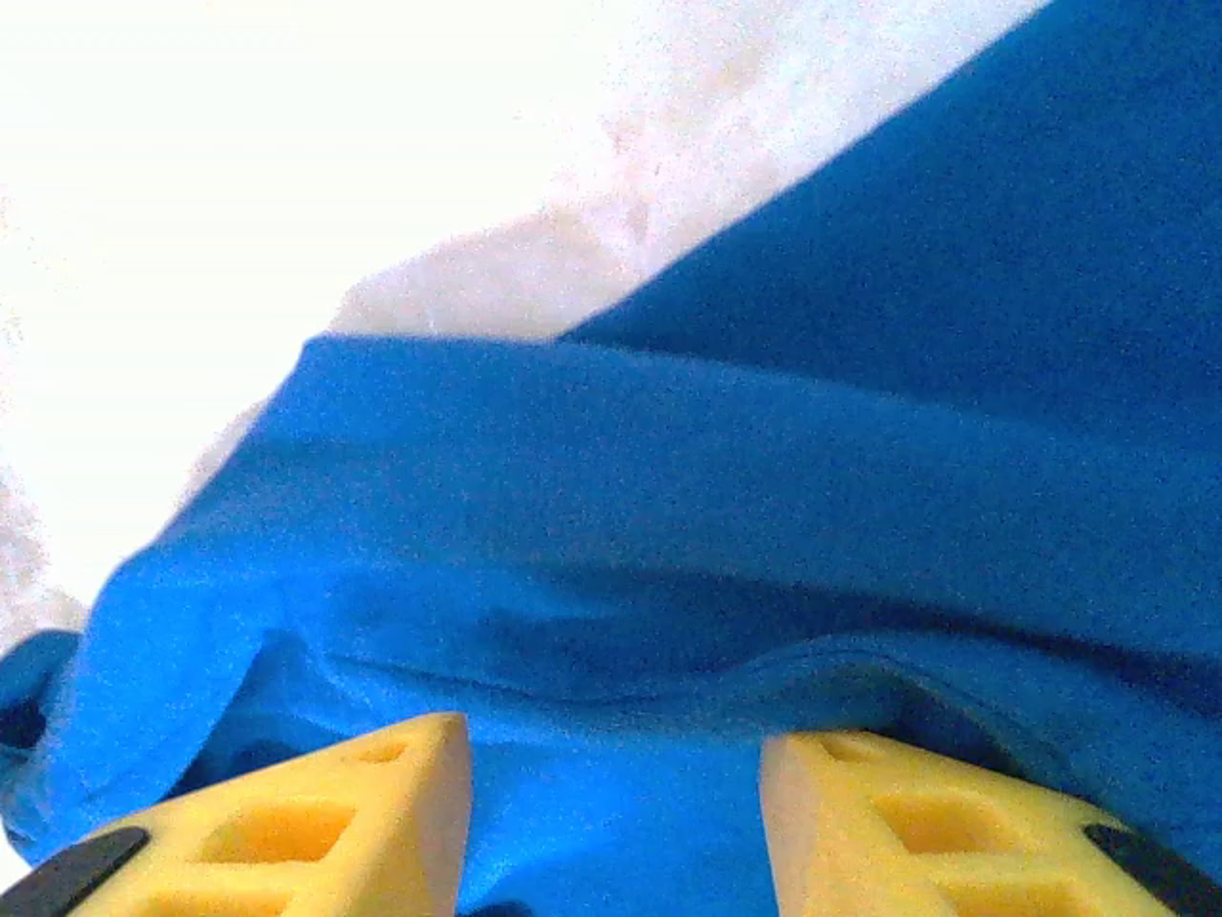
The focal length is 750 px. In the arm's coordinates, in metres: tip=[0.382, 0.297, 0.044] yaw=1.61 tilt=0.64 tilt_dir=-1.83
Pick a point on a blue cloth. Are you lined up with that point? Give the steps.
Blue cloth: at (881, 469)
Going straight down, the gripper lands at: (688, 685)
Error right in the picture ≈ 0.021 m
Error up in the picture ≈ 0.033 m
Picture right, in the arm's axes = (cos(yaw), sin(yaw)) = (cos(1.61), sin(1.61)) = (-0.039, 0.999)
Picture up, in the arm's axes = (-sin(yaw), cos(yaw)) = (-0.999, -0.039)
Move = error right * picture right + error up * picture up = 0.021 * (-0.039, 0.999) + 0.033 * (-0.999, -0.039) = (-0.034, 0.020) m
Goal = tip + move = (0.382, 0.297) + (-0.034, 0.020) = (0.348, 0.317) m
Length of the move = sqrt((-0.034)^2 + 0.020^2) = 0.039 m
Lined up (within 0.02 m)? 0.039 >= 0.02, so no
